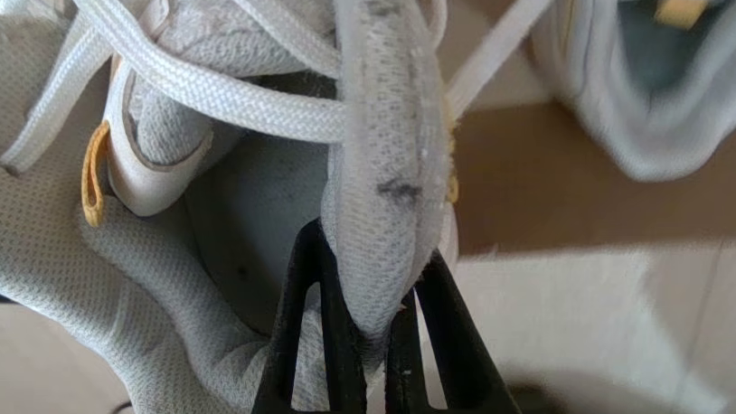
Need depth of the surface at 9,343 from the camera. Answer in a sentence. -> In this image, the depth of the surface at 9,343 is roughly 0.639m.
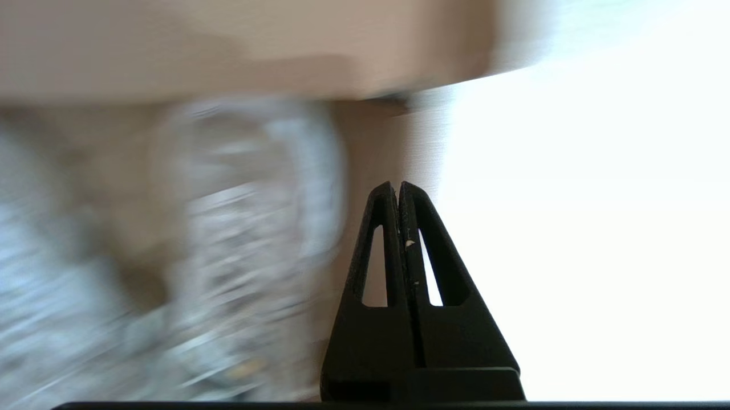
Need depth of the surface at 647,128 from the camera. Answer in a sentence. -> In this image, the depth of the surface at 647,128 is roughly 0.317m.
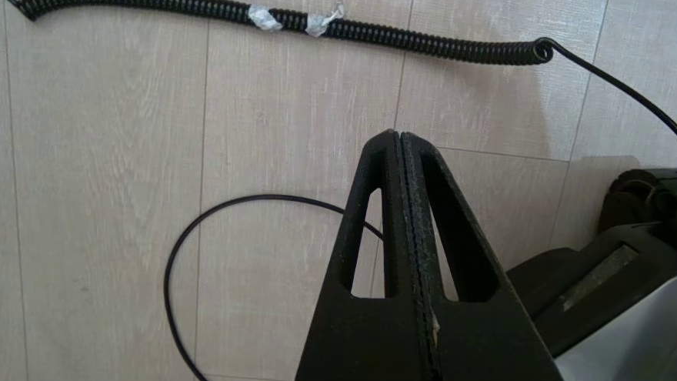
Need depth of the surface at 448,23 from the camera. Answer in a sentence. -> In this image, the depth of the surface at 448,23 is roughly 0.515m.
